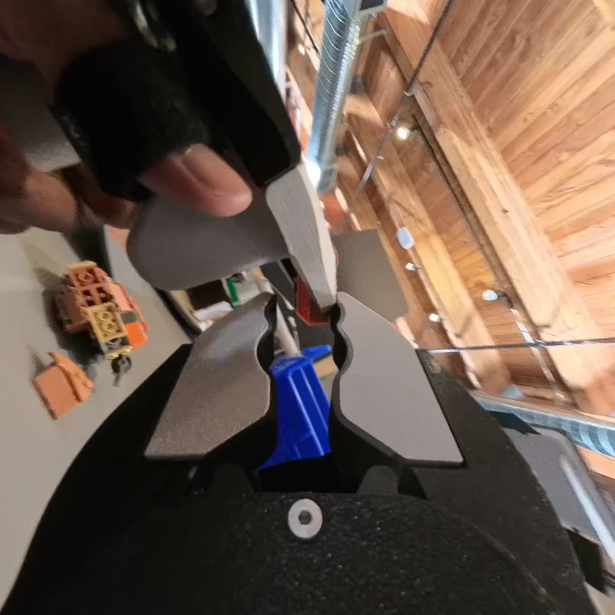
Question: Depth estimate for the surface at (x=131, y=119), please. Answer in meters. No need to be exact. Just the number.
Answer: 0.06

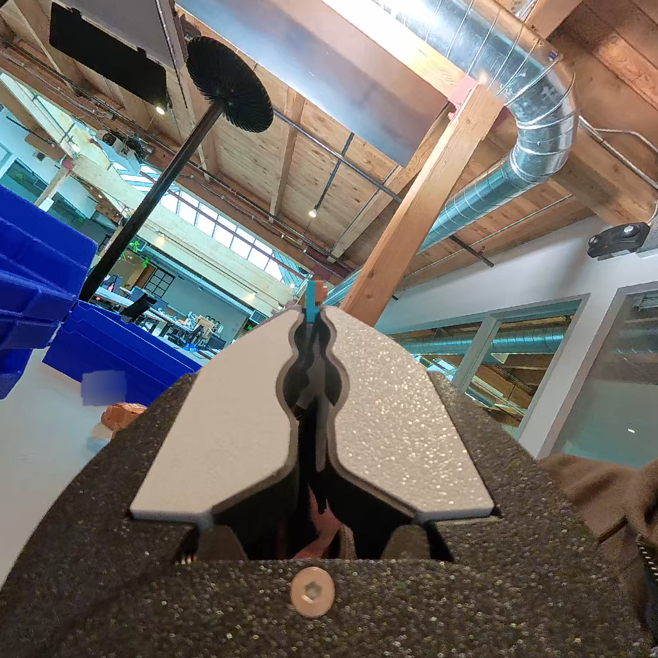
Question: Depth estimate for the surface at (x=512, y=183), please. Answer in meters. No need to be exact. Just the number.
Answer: 2.22

